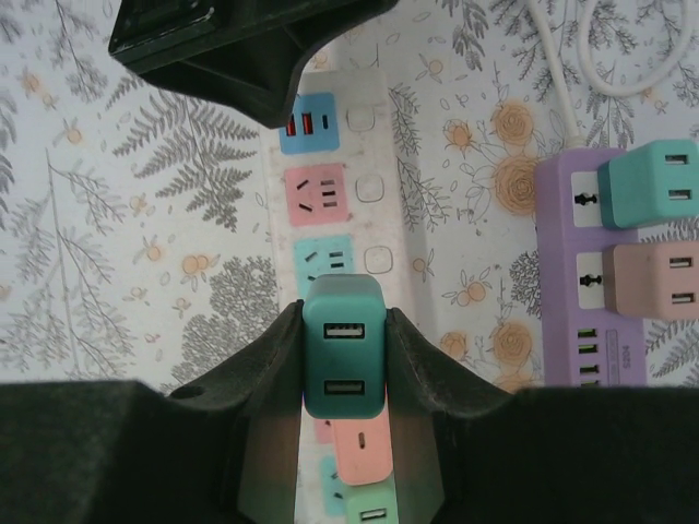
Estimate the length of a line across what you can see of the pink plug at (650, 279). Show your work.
Physical span ≈ 3.9 cm
Edge pixels: (650, 243), (650, 318)
Span in pixels = 318 − 243 = 75 px
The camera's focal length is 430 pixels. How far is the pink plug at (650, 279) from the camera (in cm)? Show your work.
Depth = focal length × physical span ÷ span in pixels = 430 × 3.9 ÷ 75 = 22.4 cm
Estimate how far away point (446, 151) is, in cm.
28.5
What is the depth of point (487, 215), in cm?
28.6
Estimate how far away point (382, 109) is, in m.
0.25
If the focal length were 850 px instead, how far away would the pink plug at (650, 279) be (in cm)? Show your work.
Depth = focal length × physical span ÷ span in pixels = 850 × 3.9 ÷ 75 = 44.2 cm
